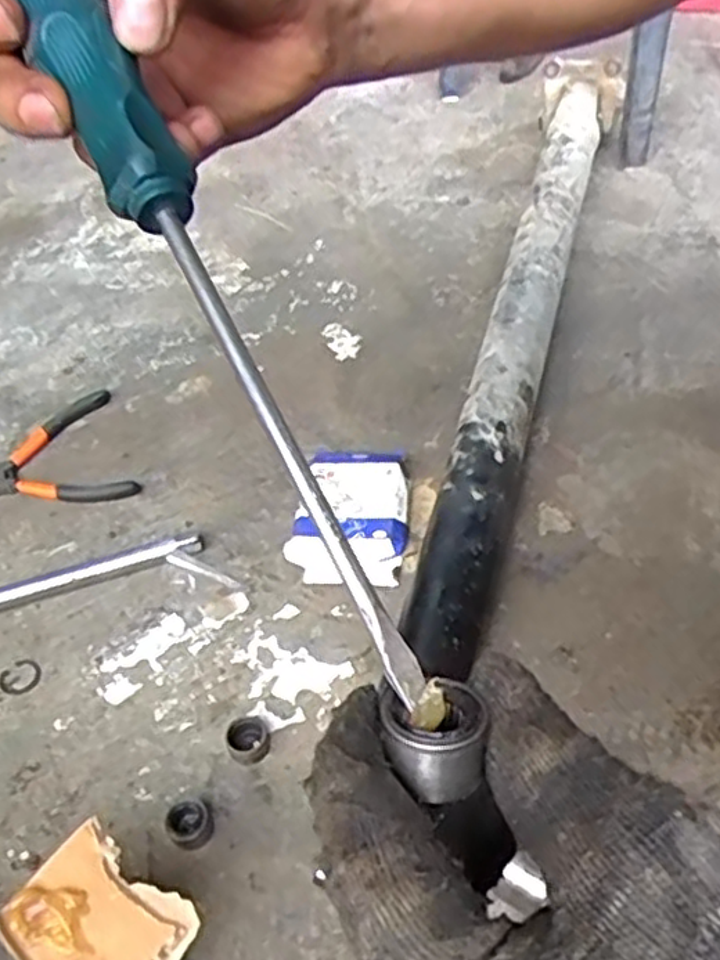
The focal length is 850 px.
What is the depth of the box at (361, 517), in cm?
60.8
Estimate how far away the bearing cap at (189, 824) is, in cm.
48.2
